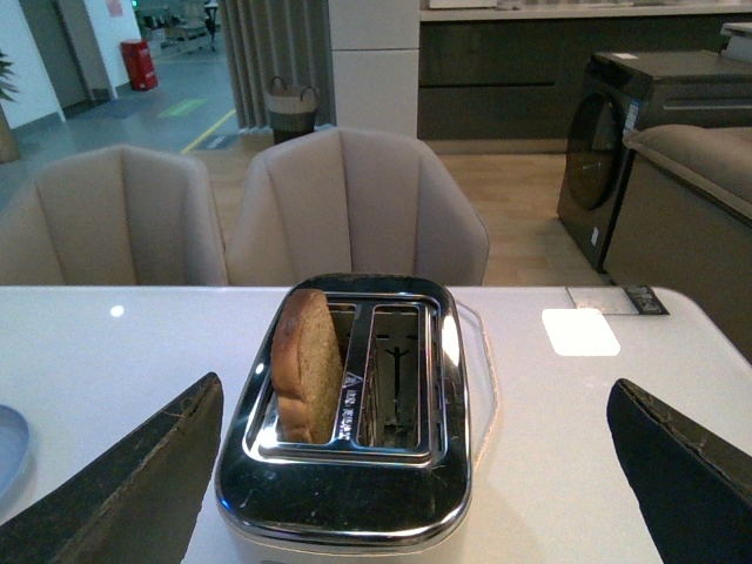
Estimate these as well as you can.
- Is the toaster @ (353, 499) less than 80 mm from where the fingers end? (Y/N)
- N
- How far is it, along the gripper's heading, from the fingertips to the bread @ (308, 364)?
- 16.6 cm
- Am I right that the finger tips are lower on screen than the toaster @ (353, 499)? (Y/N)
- N
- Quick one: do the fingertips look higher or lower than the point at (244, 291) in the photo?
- Lower
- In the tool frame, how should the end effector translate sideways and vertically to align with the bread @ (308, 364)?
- Left by 5.3 cm; down by 12.9 cm
